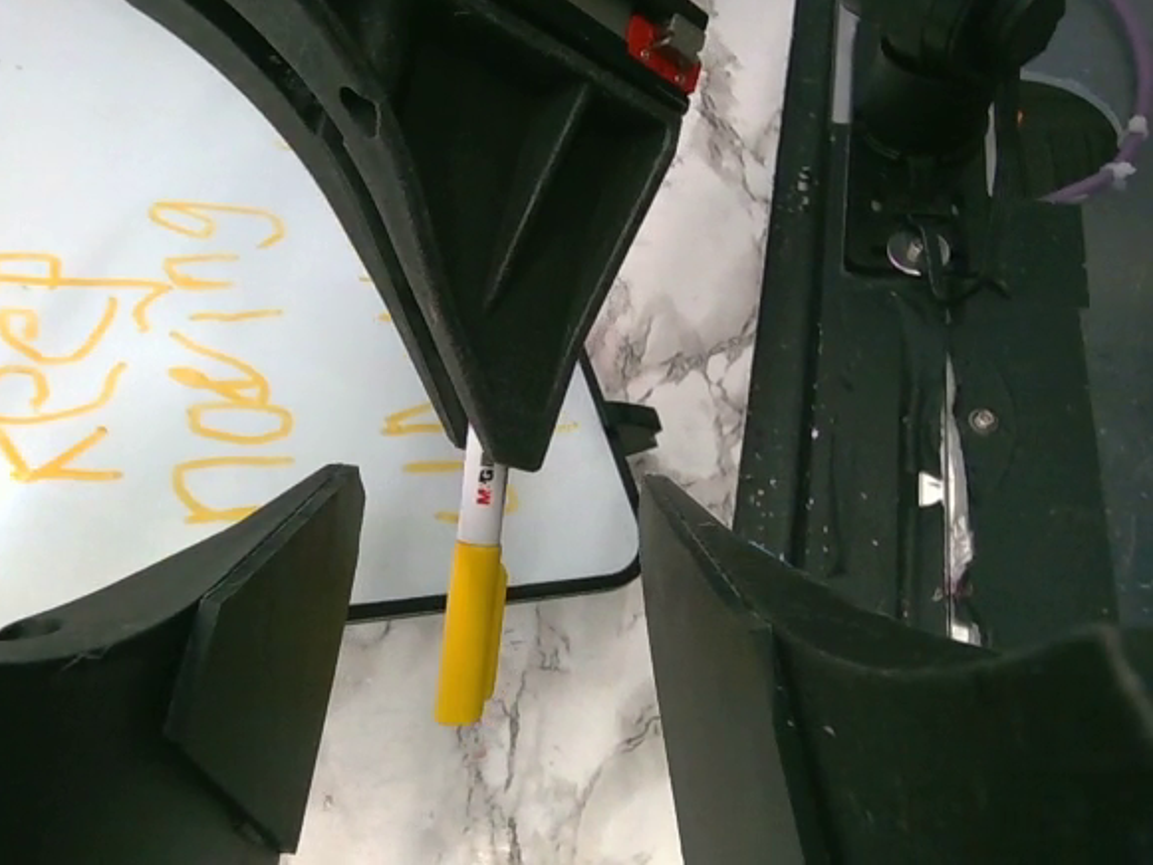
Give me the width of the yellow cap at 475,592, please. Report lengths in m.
0.012
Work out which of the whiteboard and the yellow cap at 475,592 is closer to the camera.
yellow cap
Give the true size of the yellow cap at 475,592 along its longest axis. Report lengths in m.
0.041
